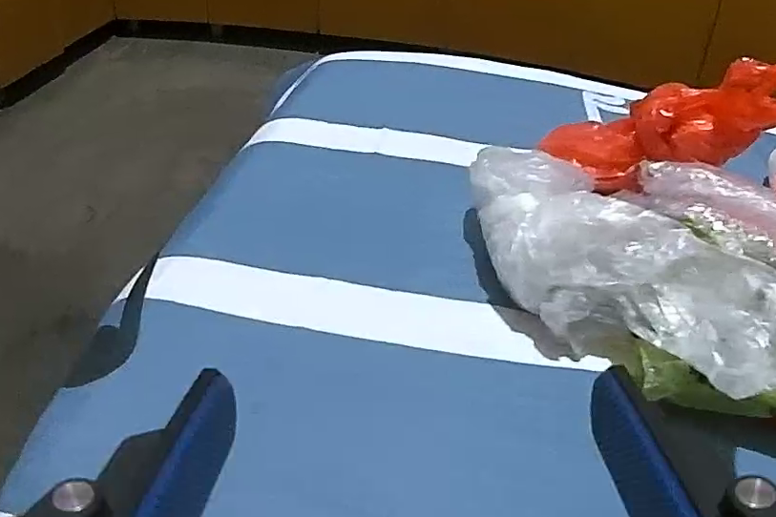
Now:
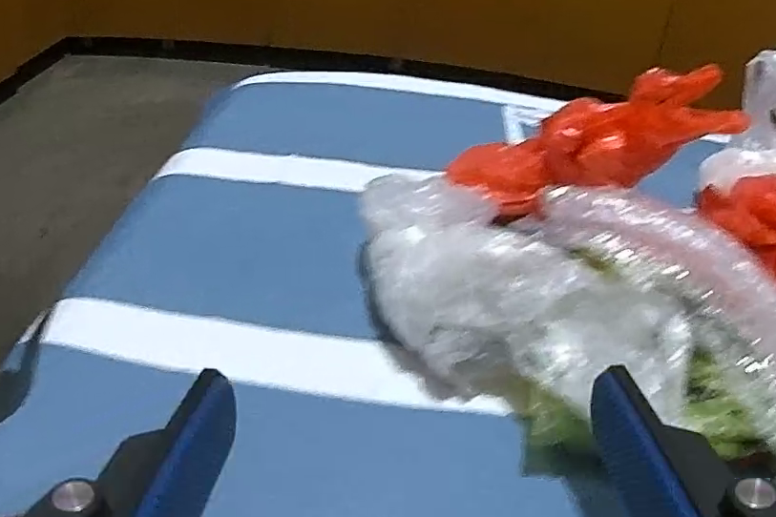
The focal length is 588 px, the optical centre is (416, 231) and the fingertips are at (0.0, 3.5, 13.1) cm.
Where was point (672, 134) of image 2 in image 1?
[757, 119]
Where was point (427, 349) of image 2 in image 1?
[543, 308]
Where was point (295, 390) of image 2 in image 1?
[410, 346]
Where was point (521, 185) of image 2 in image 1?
[612, 162]
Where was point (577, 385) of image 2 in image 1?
[686, 343]
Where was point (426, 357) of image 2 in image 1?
[542, 315]
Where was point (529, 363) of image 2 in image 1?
[640, 323]
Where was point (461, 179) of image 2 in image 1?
[557, 154]
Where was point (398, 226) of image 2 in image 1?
[511, 192]
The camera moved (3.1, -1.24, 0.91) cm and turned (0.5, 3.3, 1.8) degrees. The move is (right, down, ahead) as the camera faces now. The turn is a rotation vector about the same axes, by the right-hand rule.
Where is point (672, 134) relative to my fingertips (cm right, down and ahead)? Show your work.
In image 1: (757, 119)
Lens distortion: too large to triangulate
Depth ~ 22.9 cm
Right of the camera ~ 10.8 cm
Down from the camera ~ -4.1 cm
Offset = (right, down, depth) - fingertips = (10.8, -4.1, 22.9) - (0.0, 3.5, 13.1) = (10.8, -7.6, 9.8) cm
Would closing now pinch that exact spot? no
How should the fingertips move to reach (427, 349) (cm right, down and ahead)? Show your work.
In image 1: (543, 308)
Lens distortion: small
With the camera's turn undone = (543, 308) rotated by (-0.5, -3.3, -1.8) degrees = (510, 309)
Disparity in x = 510 - 427 = 83 px
Pixels from centre = 510 - 416 = 94 px
Depth = (focal length * move right - pixels from centre * move ahead) / disparity = (588 * 3.1 - 94 * 0.91) / 83 = (1822.8 - 85.54) / 83 = 1737.26 / 83 = 20.9 cm
Right of the camera = (x - centre x) * depth / focal length = (427 - 416) * 20.9 / 588 = 0.4 cm
Down from the camera = (y - centre y) * depth / focal length = (349 - 231) * 20.9 / 588 = 4.2 cm
Offset = (right, down, depth) - fingertips = (0.4, 4.2, 20.9) - (0.0, 3.5, 13.1) = (0.4, 0.7, 7.8) cm
Would closing now pinch that exact spot? no
